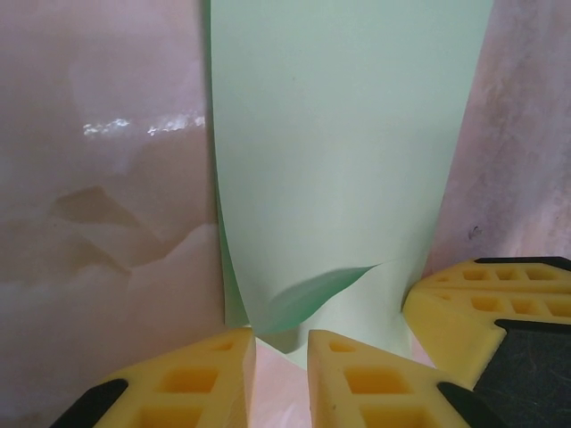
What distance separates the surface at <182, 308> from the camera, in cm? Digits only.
8.8
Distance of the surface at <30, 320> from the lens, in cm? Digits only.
6.8
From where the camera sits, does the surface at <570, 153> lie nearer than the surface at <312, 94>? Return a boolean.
False
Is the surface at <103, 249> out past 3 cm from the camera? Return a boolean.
True
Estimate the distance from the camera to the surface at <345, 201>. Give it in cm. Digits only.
11.3
